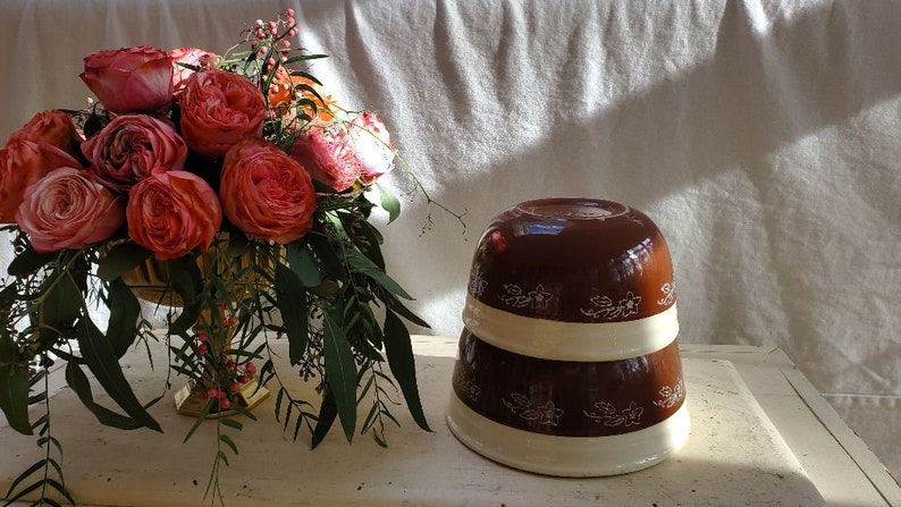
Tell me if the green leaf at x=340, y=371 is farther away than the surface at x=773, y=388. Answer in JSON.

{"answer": false}

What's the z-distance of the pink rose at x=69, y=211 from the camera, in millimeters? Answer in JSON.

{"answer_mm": 921}

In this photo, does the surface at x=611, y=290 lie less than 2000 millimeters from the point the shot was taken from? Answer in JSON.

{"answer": true}

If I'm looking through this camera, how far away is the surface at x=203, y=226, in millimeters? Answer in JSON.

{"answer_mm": 932}

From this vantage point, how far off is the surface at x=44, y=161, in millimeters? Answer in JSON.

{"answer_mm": 959}

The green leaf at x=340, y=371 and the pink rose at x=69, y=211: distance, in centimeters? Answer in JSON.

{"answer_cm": 25.5}

